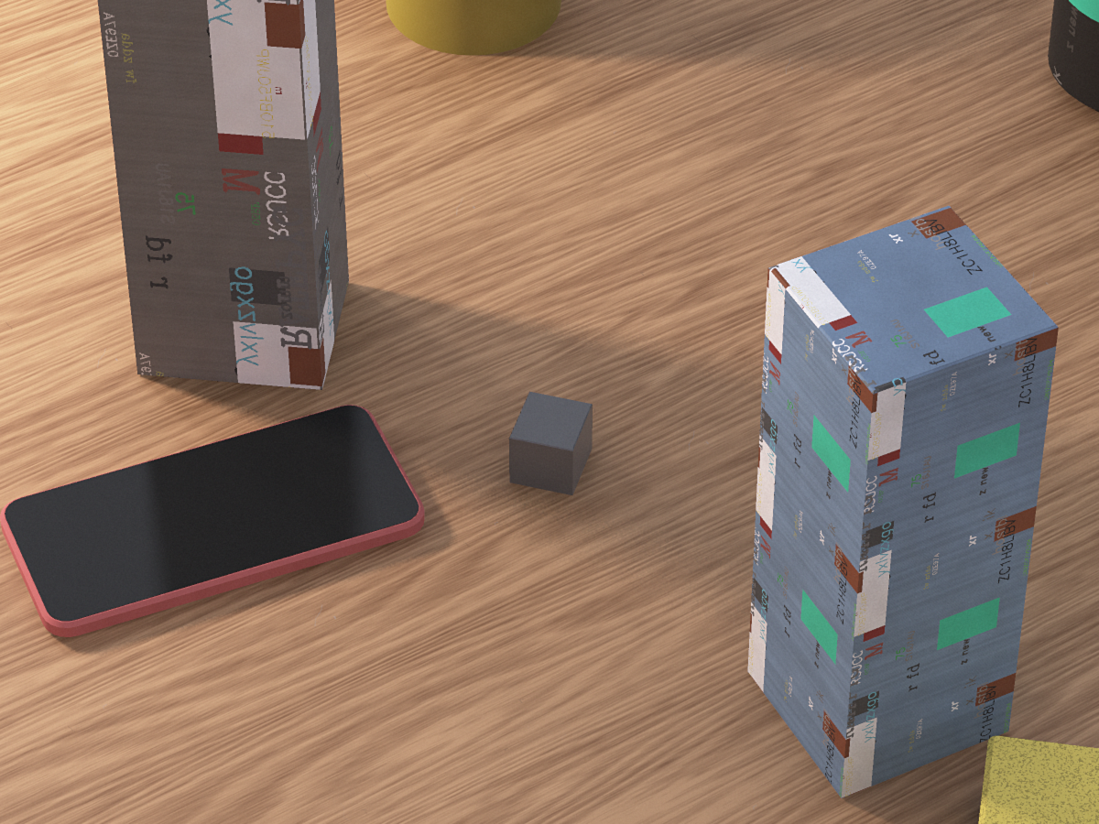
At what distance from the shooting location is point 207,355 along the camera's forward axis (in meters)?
1.49

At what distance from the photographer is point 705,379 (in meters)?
1.50

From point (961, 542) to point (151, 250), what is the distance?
360 mm

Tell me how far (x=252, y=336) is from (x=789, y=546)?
0.28 meters

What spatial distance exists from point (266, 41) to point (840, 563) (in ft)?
0.96

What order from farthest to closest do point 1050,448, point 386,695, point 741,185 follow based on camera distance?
point 741,185 > point 1050,448 > point 386,695

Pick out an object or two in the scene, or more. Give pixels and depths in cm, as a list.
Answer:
- box (896, 495): 124.3 cm
- phone (210, 519): 143.2 cm

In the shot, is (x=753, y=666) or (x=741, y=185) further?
(x=741, y=185)

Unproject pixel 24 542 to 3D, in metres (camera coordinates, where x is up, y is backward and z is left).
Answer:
(-0.049, -1.424, 0.199)

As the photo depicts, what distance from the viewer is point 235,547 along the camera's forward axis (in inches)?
55.96

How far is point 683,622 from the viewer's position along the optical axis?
4.607 feet

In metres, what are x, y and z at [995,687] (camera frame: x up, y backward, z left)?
(-0.098, -1.341, -0.159)

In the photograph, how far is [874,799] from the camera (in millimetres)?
1341

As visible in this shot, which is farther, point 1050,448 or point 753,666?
point 1050,448

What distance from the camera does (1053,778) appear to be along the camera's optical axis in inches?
51.31

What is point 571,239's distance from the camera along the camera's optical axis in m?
1.56

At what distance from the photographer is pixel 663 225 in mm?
1568

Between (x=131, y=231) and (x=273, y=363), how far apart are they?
0.08 meters
